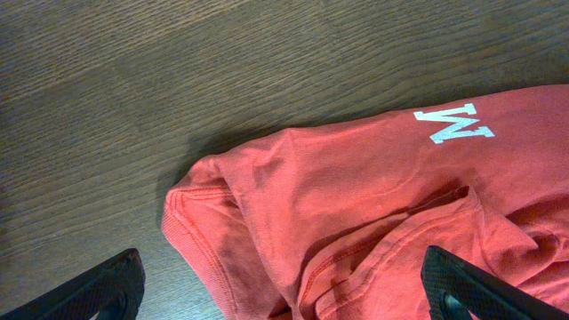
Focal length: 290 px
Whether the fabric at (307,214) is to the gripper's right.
Yes
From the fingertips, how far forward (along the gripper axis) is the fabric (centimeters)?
9.7 cm
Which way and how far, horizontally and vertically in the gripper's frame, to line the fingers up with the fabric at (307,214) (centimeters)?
Right 1.6 cm; down 5.3 cm
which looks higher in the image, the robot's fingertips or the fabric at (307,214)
The fabric at (307,214)
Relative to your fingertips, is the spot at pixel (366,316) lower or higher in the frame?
Lower
